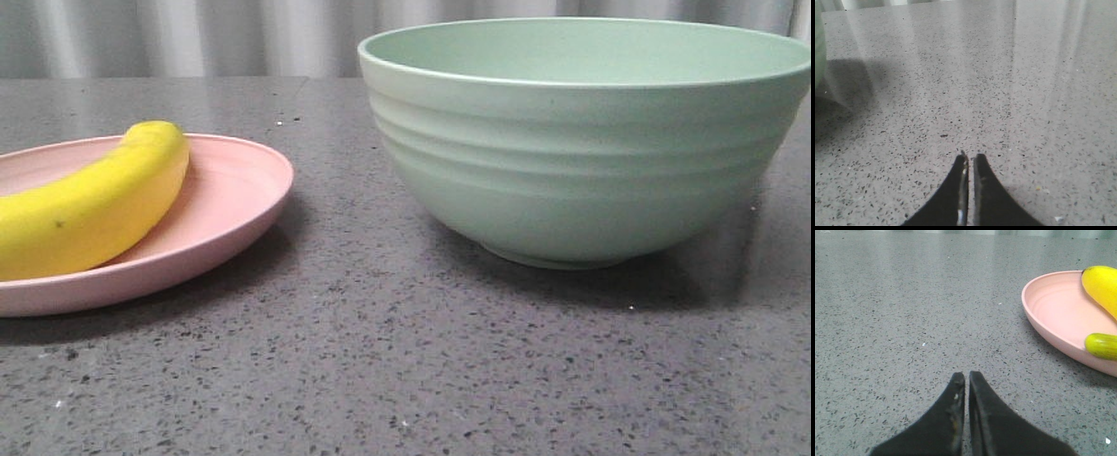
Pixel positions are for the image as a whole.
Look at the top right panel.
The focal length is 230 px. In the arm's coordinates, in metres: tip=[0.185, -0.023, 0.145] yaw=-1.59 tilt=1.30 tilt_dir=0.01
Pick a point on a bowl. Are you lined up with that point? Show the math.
Bowl: at (818, 52)
Where the gripper would land if lowered straight down: (975, 208)
Offset right in the picture ≈ -0.125 m
Offset up in the picture ≈ 0.117 m
Picture right, in the arm's axes = (cos(yaw), sin(yaw)) = (cos(-1.59), sin(-1.59)) = (-0.019, -1.000)
Picture up, in the arm's axes = (-sin(yaw), cos(yaw)) = (1.000, -0.019)
Move = offset right · picture right + offset up · picture up = -0.125 · (-0.019, -1.000) + 0.117 · (1.000, -0.019) = (0.119, 0.123) m
Target = tip + move = (0.185, -0.023) + (0.119, 0.123) = (0.304, 0.100) m
Distance to move = √(0.119² + 0.123²) = 0.171 m
Lined up (within 0.02 m)? 0.171 ≥ 0.02, so no
